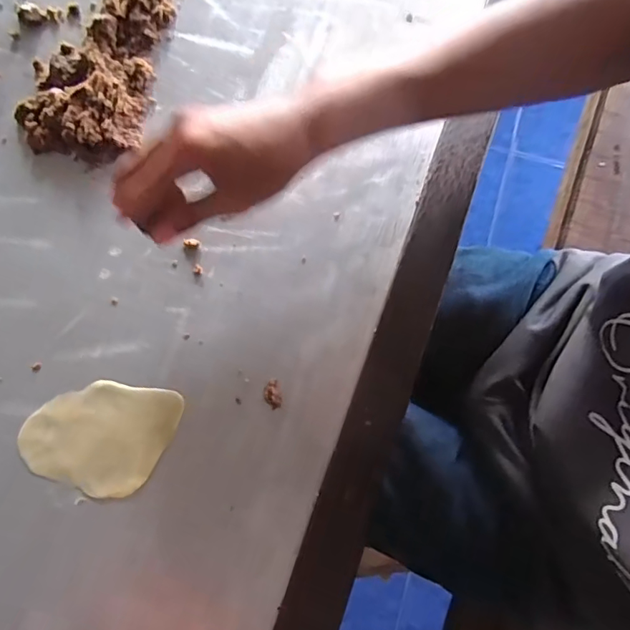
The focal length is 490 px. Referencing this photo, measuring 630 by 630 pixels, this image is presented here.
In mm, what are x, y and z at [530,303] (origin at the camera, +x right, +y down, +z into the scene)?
(182, -8, 439)

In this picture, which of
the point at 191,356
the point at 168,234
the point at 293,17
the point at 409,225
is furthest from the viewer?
the point at 293,17

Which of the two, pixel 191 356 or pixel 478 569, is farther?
pixel 478 569

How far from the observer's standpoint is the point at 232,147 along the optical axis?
0.892ft

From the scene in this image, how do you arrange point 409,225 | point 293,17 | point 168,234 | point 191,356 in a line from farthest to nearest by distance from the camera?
point 293,17
point 409,225
point 191,356
point 168,234

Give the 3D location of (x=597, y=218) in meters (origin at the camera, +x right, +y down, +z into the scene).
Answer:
(0.357, -0.121, 0.669)

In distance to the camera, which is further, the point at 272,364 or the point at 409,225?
the point at 409,225

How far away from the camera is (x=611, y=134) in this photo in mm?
691

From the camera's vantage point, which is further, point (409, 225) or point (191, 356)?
point (409, 225)

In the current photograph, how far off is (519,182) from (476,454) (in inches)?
37.43

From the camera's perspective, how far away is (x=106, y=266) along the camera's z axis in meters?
0.34

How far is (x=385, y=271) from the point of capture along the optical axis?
14.02 inches

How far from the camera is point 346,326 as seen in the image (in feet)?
1.12

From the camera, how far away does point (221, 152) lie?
0.27 m

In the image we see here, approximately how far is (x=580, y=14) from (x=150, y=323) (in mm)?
318

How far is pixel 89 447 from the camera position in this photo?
30.8 centimetres

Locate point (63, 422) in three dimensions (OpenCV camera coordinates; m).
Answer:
(-0.169, 0.072, 0.311)

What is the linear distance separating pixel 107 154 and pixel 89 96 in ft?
0.14

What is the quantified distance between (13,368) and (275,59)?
311mm

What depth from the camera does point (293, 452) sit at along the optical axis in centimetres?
32.1

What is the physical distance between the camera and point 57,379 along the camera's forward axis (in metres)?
0.32

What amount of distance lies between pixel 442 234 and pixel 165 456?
0.25 meters

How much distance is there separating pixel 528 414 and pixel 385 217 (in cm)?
19.9
